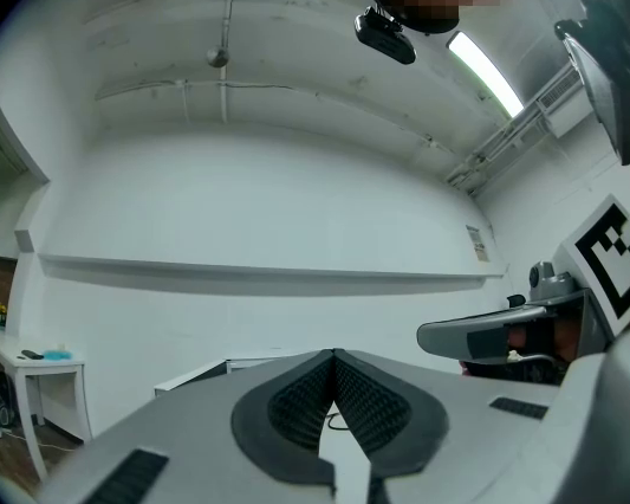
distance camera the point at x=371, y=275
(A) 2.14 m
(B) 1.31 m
B
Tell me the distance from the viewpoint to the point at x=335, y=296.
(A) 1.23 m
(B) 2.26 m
A
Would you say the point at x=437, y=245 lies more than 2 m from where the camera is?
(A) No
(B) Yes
A
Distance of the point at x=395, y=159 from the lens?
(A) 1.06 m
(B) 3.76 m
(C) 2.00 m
C
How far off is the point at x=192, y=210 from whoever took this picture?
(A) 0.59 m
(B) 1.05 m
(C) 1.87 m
B
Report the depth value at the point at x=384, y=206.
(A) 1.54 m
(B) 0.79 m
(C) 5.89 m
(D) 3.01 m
A
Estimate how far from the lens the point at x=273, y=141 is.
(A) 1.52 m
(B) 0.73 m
A
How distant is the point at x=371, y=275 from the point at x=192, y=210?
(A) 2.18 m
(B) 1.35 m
B
